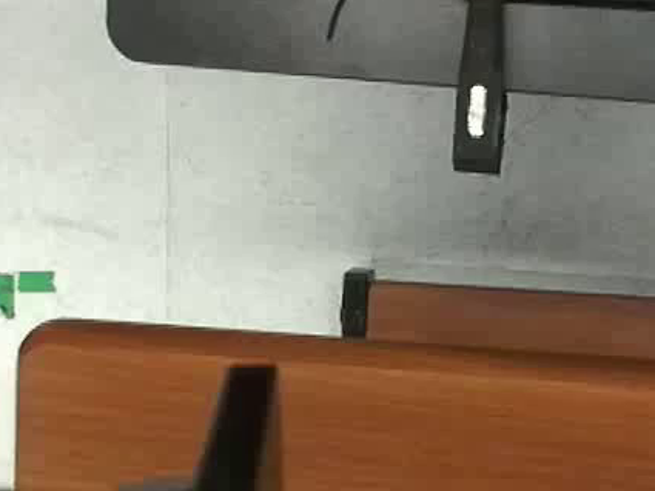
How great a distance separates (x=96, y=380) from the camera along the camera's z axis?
0.479 meters

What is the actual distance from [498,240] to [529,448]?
2.562ft

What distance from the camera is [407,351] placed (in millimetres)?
460

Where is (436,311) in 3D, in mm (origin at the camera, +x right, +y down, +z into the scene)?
(109, 66, 1116)

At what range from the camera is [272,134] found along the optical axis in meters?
1.261

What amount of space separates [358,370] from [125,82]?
2.953 feet

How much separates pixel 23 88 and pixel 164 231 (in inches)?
9.02

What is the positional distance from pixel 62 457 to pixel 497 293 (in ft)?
2.240

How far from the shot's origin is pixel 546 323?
3.535 feet

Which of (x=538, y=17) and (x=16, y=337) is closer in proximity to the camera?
(x=538, y=17)

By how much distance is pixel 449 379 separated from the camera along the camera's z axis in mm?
450

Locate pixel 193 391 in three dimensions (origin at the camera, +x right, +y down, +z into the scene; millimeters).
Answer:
(-55, 61, 472)

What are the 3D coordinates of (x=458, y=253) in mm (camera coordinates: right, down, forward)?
(143, 9, 1225)

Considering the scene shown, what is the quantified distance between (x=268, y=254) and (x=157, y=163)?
0.534ft

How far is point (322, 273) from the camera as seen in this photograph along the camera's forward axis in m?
1.262

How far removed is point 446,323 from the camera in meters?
1.111

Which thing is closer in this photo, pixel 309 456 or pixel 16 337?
pixel 309 456

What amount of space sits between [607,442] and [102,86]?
969 millimetres

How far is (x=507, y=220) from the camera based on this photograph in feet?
3.968

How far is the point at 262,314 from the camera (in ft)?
4.203
